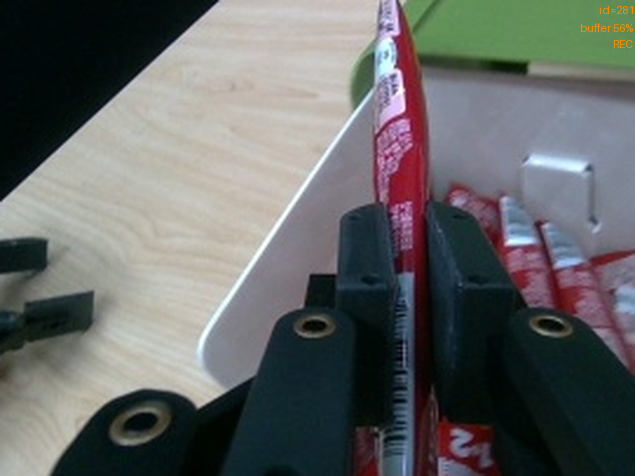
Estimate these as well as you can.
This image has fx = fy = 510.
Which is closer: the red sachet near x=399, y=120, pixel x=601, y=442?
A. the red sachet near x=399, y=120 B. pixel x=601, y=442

B

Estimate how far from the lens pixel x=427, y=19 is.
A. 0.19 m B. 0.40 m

A

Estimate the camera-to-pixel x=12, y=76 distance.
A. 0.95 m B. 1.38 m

A

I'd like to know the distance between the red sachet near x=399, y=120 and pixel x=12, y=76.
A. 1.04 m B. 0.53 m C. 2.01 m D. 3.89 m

A

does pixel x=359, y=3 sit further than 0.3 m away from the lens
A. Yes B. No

A

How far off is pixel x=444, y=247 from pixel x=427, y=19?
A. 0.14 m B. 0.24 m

A

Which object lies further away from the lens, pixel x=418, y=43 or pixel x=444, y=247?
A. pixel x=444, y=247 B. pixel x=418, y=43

B

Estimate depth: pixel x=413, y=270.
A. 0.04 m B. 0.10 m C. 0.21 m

B

